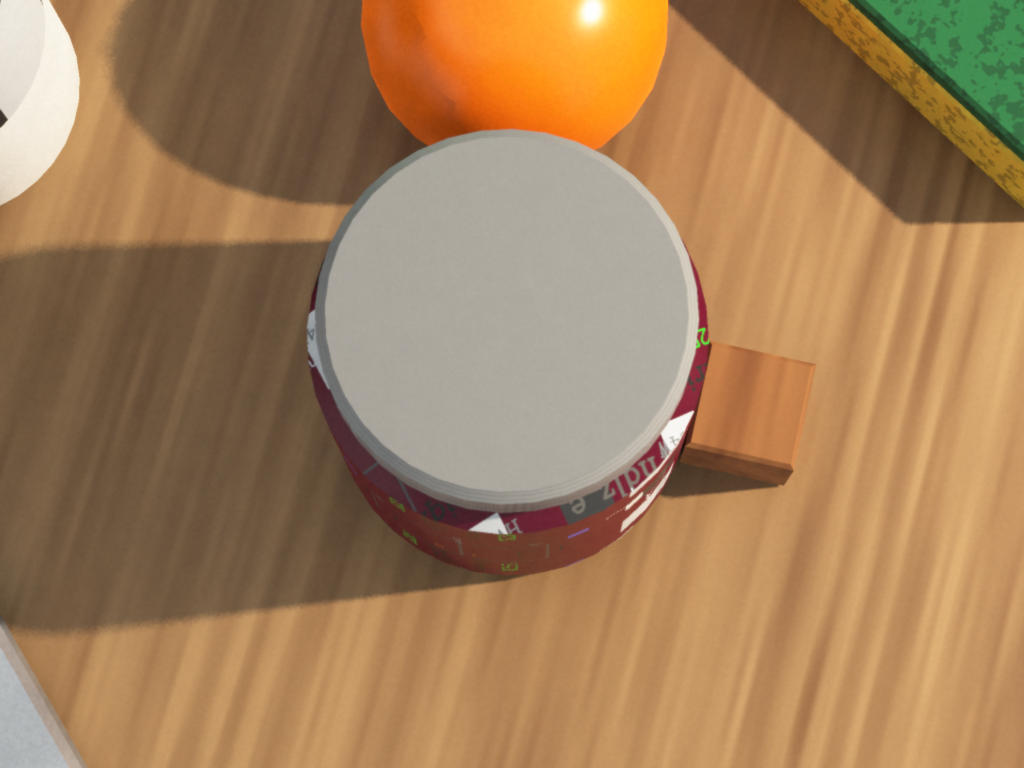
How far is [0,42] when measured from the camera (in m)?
0.488

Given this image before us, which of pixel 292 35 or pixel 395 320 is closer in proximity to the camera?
pixel 395 320

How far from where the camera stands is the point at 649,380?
1.469 feet

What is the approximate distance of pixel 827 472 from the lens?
54.0 cm

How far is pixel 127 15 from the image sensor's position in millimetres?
561

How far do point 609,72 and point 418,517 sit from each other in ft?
0.338

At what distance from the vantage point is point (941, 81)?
20.81 inches

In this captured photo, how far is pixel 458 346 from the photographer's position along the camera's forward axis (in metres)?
0.449

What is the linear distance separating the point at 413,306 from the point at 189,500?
11.1cm

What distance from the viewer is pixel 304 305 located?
0.548m

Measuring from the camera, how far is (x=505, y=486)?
444 mm

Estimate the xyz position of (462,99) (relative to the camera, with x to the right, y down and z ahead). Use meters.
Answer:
(-0.010, -0.058, 0.505)

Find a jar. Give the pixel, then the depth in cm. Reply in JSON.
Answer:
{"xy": [508, 349], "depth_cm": 44.9}

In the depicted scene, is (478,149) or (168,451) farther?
(168,451)

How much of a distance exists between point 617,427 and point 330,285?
0.191ft

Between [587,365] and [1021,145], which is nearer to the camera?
[587,365]

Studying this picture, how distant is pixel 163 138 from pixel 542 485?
0.517 ft

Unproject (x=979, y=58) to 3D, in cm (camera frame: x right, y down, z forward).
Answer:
(9.9, -6.9, 52.7)
